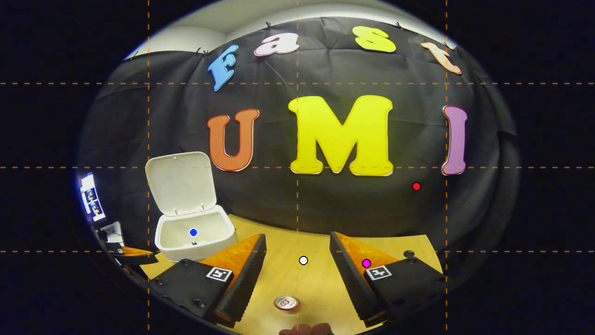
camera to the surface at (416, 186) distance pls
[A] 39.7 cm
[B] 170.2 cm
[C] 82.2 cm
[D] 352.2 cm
[A]
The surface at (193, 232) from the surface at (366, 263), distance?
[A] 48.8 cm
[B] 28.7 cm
[A]
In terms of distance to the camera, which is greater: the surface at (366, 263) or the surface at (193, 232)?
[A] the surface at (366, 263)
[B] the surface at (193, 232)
[B]
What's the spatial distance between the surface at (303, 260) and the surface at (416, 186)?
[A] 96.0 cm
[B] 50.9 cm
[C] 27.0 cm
[B]
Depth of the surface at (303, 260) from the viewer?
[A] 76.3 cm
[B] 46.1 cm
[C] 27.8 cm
[B]
